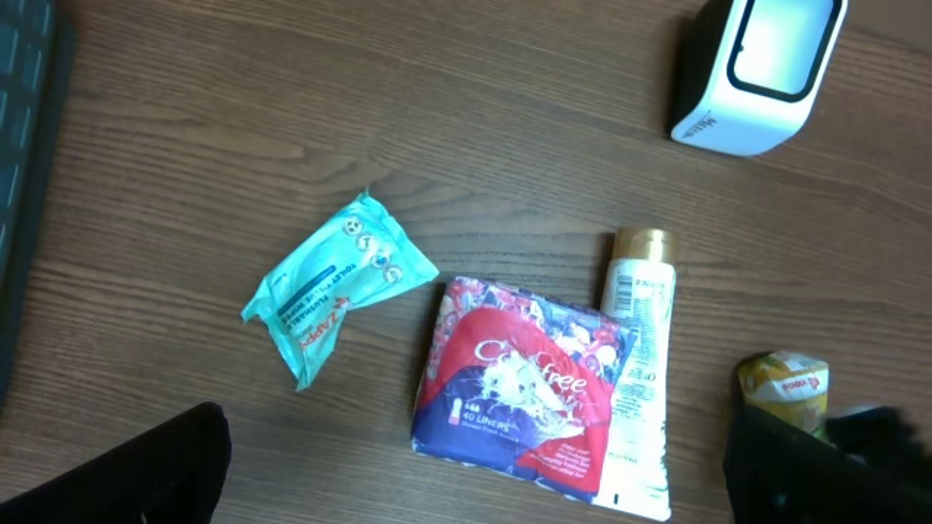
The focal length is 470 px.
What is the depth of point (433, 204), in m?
0.370
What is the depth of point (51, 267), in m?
0.324
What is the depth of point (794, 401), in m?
0.359
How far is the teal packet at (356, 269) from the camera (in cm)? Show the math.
Actual size ≈ 12.2 cm
Endpoints: (273, 341), (403, 230)
Apparent size = sqrt((403 - 273)^2 + (341 - 230)^2) = 171 px
Distance from the camera = focal length * actual size / apparent size = 470 * 12.2 / 171 = 33.5 cm
